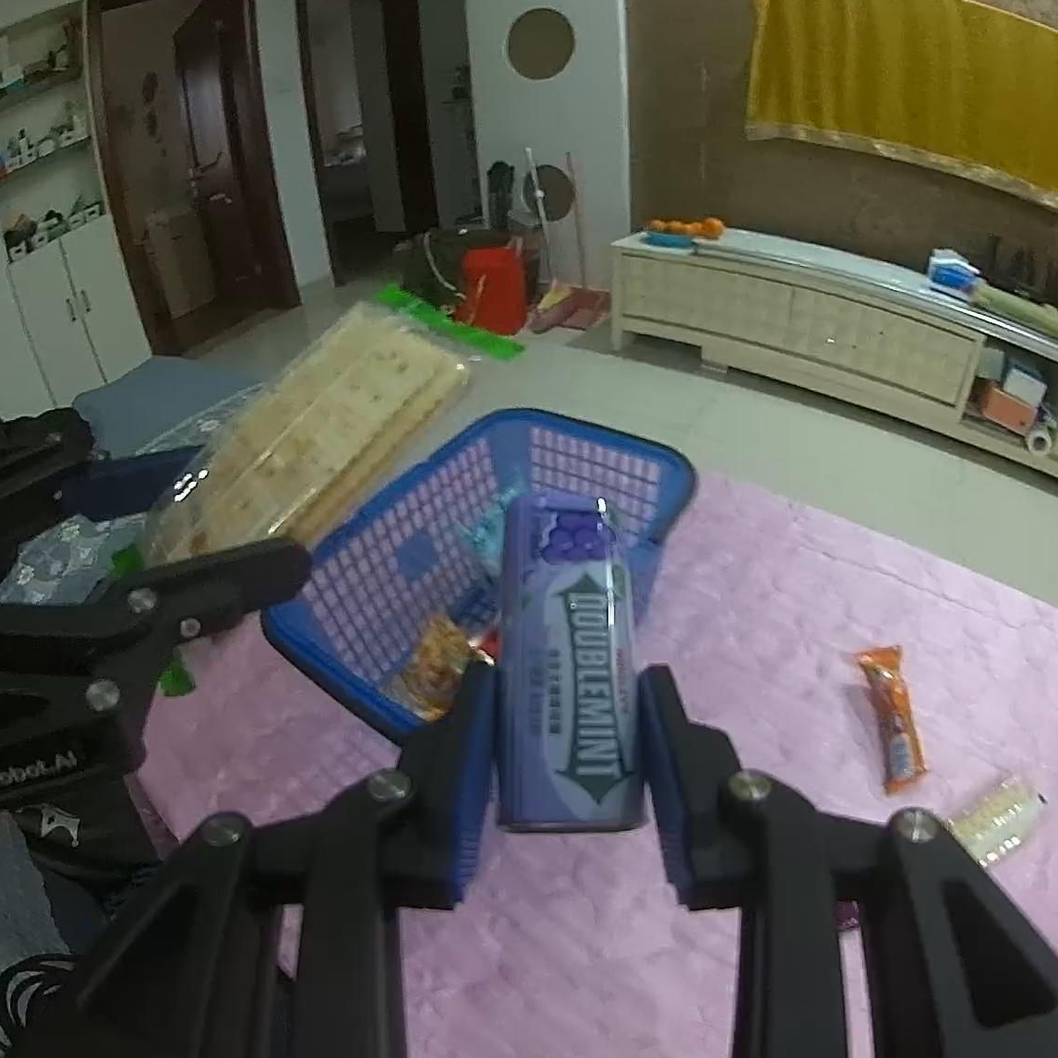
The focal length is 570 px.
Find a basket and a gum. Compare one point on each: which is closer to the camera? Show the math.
Basket: at (600, 466), depth ≈ 42.8 cm
Gum: at (569, 672), depth ≈ 11.2 cm
Depths: 11.2 < 42.8
Closer: gum
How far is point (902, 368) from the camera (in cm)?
134.7
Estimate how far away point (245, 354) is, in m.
2.181
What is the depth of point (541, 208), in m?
1.923
